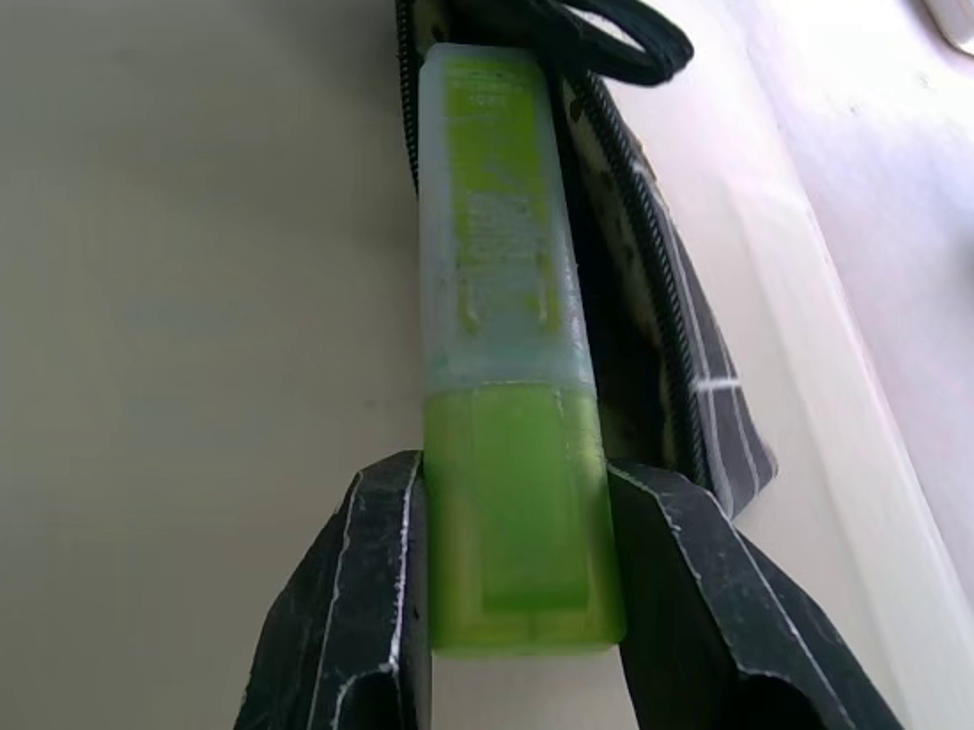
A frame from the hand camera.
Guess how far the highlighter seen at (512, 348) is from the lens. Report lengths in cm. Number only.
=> 9.9
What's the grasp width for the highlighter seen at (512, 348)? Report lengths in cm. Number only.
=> 2.4
